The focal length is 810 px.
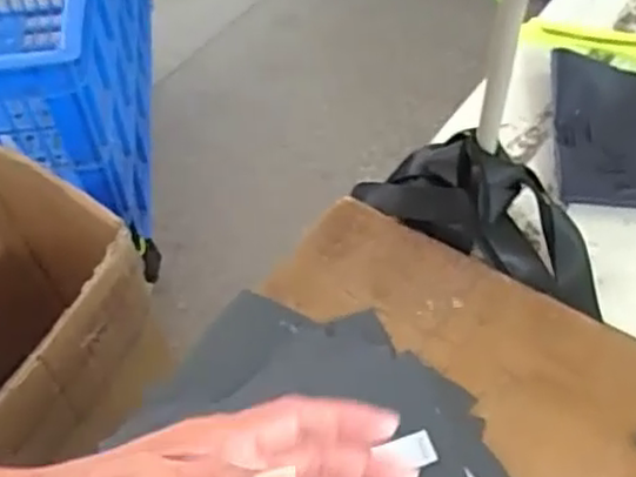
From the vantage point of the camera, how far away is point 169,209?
1.910m

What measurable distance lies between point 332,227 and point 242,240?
1.221 meters

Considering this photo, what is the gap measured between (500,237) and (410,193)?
0.250ft

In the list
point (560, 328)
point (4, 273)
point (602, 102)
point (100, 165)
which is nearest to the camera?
point (560, 328)

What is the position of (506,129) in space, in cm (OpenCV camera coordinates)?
(16.2, -9.4, 68.9)

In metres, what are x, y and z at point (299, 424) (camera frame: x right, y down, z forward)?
(-0.008, 0.077, 0.340)

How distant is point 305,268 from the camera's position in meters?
0.609

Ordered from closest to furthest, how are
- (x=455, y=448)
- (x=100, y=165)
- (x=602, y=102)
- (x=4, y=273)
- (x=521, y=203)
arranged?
(x=455, y=448) < (x=521, y=203) < (x=602, y=102) < (x=4, y=273) < (x=100, y=165)

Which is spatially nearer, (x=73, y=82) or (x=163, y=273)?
(x=73, y=82)

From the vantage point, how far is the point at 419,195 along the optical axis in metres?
0.614

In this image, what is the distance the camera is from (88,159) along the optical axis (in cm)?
124.2

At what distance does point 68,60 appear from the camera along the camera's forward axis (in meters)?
1.083

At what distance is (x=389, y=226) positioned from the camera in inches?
25.10

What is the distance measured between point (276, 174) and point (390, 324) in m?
1.437

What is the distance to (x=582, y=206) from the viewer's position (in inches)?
24.80

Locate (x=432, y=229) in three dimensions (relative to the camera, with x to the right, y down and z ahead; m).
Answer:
(0.088, -0.007, 0.622)

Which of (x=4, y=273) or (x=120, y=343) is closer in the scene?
(x=120, y=343)

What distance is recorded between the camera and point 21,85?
1137 millimetres

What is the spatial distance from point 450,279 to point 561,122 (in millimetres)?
182

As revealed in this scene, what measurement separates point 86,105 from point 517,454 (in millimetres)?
858

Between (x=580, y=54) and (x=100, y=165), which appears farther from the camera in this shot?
(x=100, y=165)

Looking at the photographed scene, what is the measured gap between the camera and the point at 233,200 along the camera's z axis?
192.8 cm

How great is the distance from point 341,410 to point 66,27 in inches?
92.06
